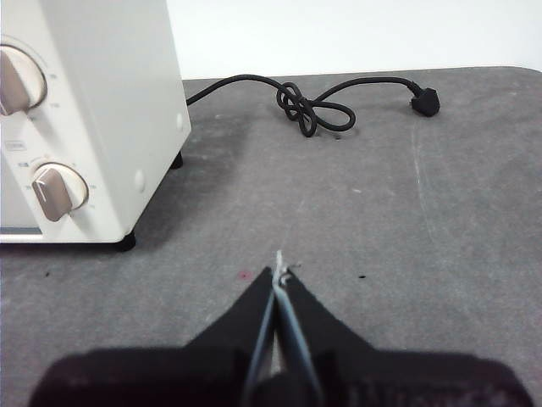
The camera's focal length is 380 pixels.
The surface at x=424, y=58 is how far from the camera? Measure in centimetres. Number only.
68.7
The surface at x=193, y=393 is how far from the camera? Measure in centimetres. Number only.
5.3
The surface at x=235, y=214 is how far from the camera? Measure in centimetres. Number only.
36.4
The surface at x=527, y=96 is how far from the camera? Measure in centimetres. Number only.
56.5
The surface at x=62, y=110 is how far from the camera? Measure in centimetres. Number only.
23.2
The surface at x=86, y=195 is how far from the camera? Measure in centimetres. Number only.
26.7
